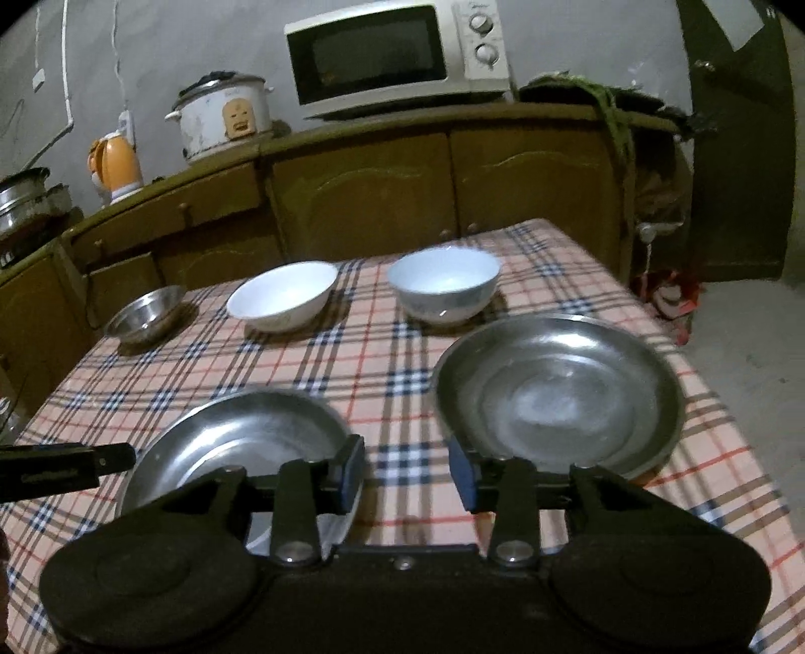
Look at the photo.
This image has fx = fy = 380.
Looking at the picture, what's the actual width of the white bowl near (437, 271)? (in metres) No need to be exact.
0.10 m wide.
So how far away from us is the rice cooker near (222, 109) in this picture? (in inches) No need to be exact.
Looks like 28 in.
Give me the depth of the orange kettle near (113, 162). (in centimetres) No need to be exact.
The orange kettle near (113, 162) sits about 74 cm away.
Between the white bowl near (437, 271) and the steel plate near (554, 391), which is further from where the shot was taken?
The white bowl is further away.
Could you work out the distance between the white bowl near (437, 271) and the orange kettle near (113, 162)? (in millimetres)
About 1038 mm apart.
